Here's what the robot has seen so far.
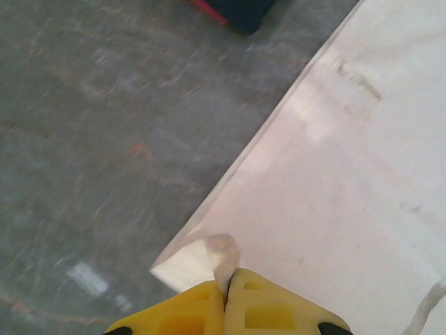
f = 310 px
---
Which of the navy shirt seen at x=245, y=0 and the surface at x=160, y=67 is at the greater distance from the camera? The surface at x=160, y=67
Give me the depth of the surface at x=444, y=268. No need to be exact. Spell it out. Nine inches
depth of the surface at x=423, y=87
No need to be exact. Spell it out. Nine inches
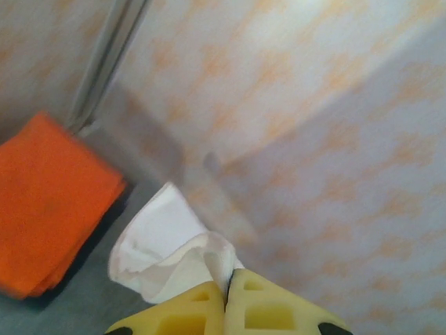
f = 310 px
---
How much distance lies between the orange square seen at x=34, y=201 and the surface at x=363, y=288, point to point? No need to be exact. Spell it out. Twenty-three inches
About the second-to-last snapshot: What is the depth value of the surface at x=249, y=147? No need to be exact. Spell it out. Nine inches
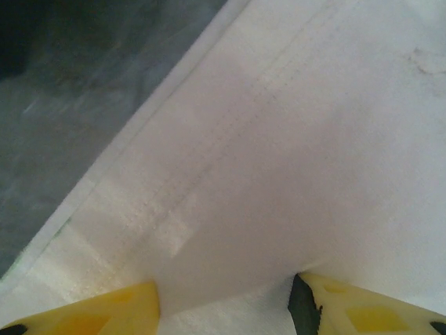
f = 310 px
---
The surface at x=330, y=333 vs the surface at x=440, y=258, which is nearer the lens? The surface at x=330, y=333
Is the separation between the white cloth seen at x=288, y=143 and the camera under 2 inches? No
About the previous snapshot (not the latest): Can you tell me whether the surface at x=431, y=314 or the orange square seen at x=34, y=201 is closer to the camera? The orange square seen at x=34, y=201
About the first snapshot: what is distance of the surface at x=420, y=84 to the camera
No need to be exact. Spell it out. Nine inches
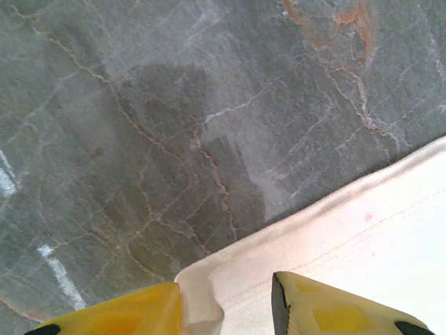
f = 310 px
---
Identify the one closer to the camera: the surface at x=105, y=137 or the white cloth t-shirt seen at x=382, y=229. The surface at x=105, y=137
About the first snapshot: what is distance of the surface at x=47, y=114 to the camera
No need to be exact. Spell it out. Nine inches
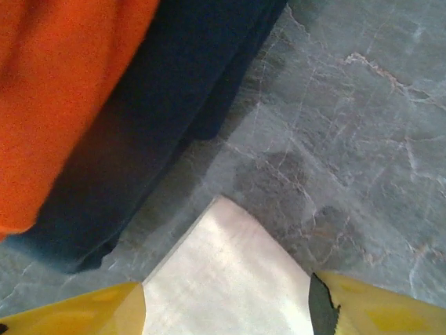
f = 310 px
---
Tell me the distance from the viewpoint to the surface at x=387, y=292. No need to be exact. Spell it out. Three inches
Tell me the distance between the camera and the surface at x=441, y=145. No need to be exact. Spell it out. Five inches
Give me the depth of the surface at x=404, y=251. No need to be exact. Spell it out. Five inches
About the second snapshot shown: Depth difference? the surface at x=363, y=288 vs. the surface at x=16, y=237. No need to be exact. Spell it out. Eight inches
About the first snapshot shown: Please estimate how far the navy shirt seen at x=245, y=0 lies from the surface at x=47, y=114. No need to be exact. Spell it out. Seven inches
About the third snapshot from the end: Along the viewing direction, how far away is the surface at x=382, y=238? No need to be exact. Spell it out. Three inches
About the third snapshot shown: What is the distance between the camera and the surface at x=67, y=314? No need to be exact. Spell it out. Three inches
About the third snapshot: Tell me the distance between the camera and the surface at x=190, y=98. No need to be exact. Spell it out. Three inches
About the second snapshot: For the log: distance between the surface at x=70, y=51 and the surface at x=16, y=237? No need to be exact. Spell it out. Eleven inches
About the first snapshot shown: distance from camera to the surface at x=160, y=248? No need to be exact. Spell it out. Nine inches
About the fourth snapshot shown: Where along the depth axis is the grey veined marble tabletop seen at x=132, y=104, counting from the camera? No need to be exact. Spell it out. Four inches
